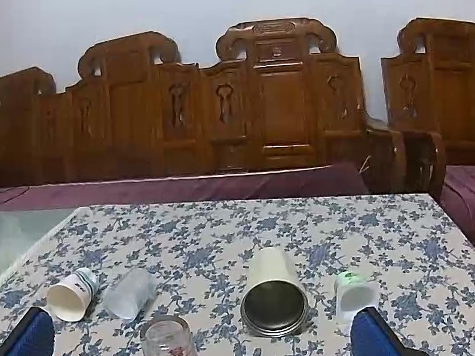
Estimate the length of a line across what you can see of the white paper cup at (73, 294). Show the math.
Actual span ≈ 6.4 cm
Endpoints: (63, 278), (86, 312)
Apparent span = √((86 - 63)² + (312 - 278)²) = 41 px
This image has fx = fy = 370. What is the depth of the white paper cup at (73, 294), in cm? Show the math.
Distance from the camera = focal length · actual span / apparent span = 370 · 6.4 / 41 = 57.8 cm
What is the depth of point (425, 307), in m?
0.467
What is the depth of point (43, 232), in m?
0.937
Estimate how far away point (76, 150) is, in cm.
179.5
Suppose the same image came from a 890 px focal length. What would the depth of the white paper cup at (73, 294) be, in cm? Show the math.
Distance from the camera = focal length · actual span / apparent span = 890 · 6.4 / 41 = 138.9 cm
